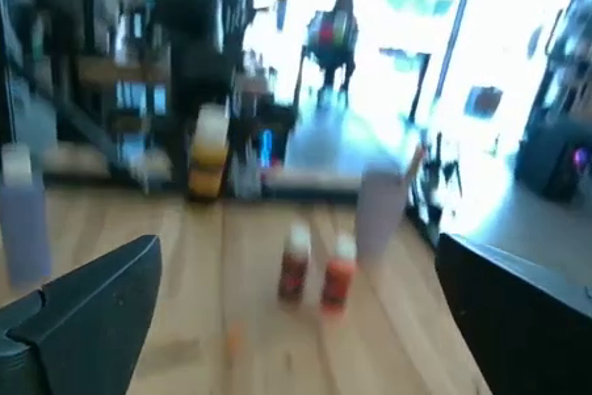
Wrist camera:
How long do you think the purple cup is? No need to be exact. Reply in plain English. The length of the purple cup is about 0.15 meters.
How far does the camera sit from the orange bottle at (340,272)? No need to be exact. Reply in plain English. The camera sees the orange bottle at (340,272) at a depth of 0.51 meters.
Test: the purple cup width greater than 0.03 meters? yes
How far is the purple bottle at (22,206) located from the purple cup at (383,188)? No need to be exact. Reply in plain English. The distance of the purple bottle at (22,206) from the purple cup at (383,188) is about 0.47 meters.
